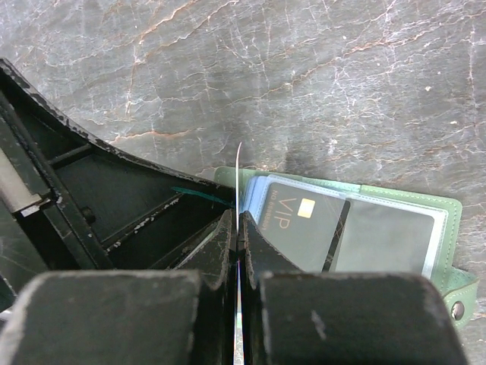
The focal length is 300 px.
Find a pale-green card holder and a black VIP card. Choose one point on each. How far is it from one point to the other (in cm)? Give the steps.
Pale-green card holder: at (449, 217), depth ≈ 18.1 cm
Black VIP card: at (301, 220), depth ≈ 20.8 cm
Offset in the image plane ≈ 8.7 cm
Depth offset = 20.8 - 18.1 = 2.7 cm
Total distance = √(offset in the image plane² + depth offset²) = √(8.7² + 2.7²) = 9.1 cm
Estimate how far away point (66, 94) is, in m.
0.273
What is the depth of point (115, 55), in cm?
25.6
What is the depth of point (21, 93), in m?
0.102
